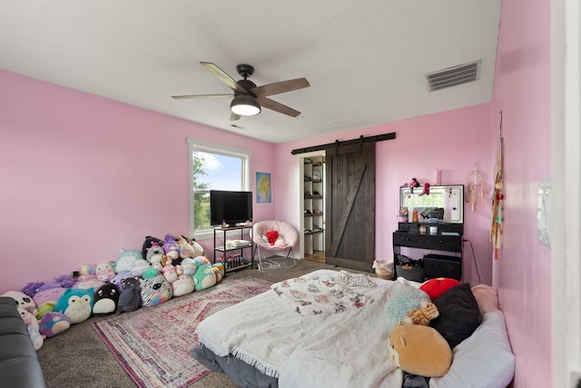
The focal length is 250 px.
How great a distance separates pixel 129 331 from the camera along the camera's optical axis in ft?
8.02

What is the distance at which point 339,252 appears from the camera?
15.9ft

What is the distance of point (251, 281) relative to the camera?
154 inches

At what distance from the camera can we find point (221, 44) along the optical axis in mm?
2113

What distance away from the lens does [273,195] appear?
5805mm

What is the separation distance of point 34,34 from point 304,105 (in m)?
2.69

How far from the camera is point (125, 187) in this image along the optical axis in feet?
11.3

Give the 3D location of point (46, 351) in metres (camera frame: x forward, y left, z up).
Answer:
(2.14, 2.10, -1.35)

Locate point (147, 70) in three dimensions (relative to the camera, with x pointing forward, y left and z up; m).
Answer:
(2.54, 1.46, 1.26)

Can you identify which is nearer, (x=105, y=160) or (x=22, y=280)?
(x=22, y=280)

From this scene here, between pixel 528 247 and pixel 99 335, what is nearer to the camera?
pixel 528 247

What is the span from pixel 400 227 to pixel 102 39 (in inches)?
164

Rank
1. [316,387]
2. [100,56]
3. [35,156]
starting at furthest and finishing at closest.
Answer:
1. [35,156]
2. [100,56]
3. [316,387]

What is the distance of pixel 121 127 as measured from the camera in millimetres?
3387

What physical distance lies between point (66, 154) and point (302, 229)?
4.05 meters

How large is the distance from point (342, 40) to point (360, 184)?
285cm

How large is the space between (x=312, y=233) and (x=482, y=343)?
4.85 metres

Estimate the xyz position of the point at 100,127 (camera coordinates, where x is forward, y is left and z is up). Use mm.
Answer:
(3203, 2452, 854)

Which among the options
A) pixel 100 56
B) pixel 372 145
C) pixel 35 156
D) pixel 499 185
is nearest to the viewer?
pixel 499 185

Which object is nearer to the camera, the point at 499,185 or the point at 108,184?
the point at 499,185

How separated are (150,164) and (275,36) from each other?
2710 millimetres

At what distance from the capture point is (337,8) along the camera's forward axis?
5.72ft

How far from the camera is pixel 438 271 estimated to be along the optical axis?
3.40 m
